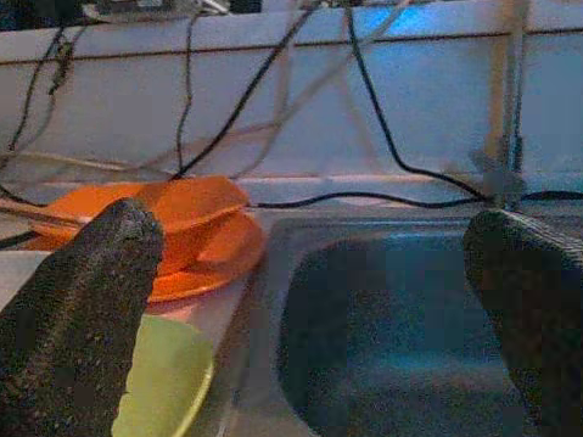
Input: In terms of depth, which comes first from the camera: point (208, 79) or point (61, 334)? Answer in a sentence.
Output: Point (61, 334) is closest.
Input: In terms of depth, which comes first from the camera: point (258, 39) or point (67, 301)? Answer in a sentence.
Output: Point (67, 301) is closest.
Input: In terms of depth, which comes first from the camera: point (533, 374) or point (209, 54)? Answer in a sentence.
Output: Point (533, 374) is closest.
